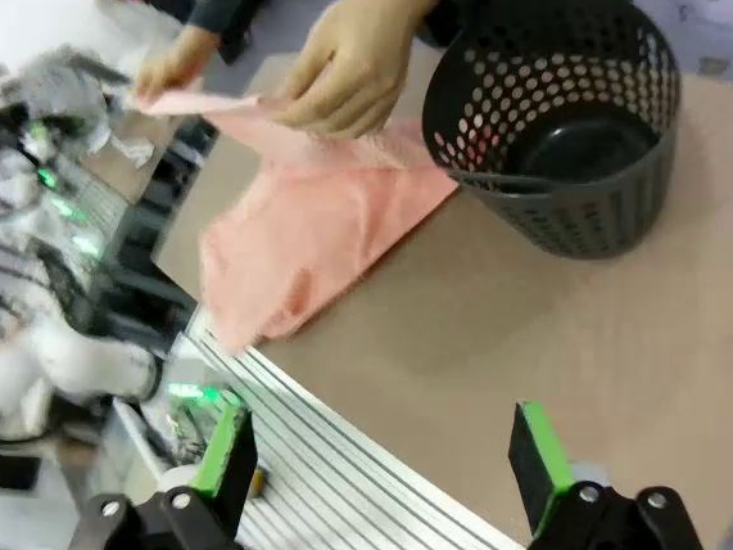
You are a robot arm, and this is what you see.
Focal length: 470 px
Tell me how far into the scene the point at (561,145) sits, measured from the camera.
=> 21.1 in
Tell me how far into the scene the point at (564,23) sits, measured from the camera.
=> 15.8 in
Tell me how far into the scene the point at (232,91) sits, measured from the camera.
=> 122.8 in
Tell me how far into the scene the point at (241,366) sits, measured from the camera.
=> 38.3 in
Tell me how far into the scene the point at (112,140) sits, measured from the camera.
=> 84.7 in
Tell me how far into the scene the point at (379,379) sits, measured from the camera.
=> 23.2 in
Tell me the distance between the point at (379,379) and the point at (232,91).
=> 121.7 in
